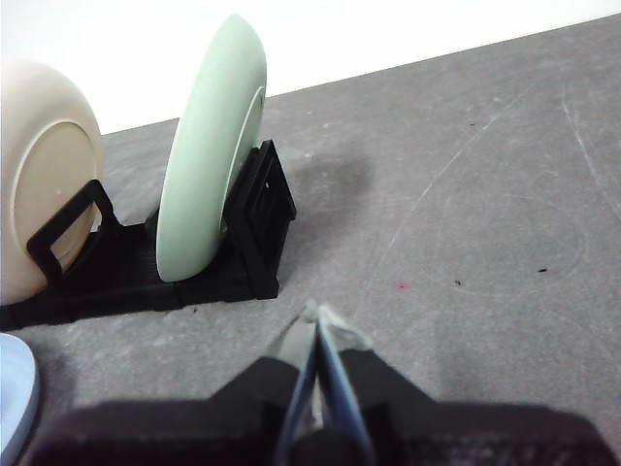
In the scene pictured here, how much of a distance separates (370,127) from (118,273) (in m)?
0.33

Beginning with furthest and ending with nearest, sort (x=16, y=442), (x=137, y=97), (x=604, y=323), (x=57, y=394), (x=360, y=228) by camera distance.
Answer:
(x=137, y=97), (x=360, y=228), (x=57, y=394), (x=16, y=442), (x=604, y=323)

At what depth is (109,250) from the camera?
42.3cm

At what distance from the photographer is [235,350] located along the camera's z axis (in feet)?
0.96

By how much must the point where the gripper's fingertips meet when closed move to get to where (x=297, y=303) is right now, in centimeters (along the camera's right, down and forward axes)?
(-1.5, 2.6, 18.2)

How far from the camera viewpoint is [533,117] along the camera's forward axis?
0.45 m

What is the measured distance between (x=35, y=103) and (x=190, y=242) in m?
0.16

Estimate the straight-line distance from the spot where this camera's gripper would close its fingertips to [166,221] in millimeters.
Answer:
143

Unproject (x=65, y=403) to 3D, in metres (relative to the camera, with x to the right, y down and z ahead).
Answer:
(-0.169, 0.115, 0.293)

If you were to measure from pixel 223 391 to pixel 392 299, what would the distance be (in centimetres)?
22.2

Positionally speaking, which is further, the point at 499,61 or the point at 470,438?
the point at 499,61

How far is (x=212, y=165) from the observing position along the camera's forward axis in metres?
0.25

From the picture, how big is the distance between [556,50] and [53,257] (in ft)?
2.08

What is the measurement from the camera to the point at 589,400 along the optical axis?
208 millimetres

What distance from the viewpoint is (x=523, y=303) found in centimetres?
26.4

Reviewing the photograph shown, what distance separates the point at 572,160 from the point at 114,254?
424 mm

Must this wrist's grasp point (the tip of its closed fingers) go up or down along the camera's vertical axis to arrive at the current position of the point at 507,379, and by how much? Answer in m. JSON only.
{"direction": "down", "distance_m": 0.051}

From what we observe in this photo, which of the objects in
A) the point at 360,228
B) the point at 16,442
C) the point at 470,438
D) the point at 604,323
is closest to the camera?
the point at 470,438

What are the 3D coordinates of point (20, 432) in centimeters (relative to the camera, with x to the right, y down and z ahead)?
(-18.4, 12.4, 26.9)

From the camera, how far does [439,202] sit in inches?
14.59

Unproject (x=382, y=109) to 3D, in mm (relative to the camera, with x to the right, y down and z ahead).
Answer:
(85, -162, 578)

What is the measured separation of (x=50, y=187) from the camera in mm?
347

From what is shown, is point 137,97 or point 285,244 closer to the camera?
point 285,244

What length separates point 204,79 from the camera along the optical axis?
242 mm

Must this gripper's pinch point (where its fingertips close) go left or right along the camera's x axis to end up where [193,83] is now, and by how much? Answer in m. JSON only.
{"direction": "left", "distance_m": 0.068}

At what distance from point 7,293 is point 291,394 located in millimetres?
336

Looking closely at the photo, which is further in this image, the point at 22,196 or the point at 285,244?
the point at 285,244
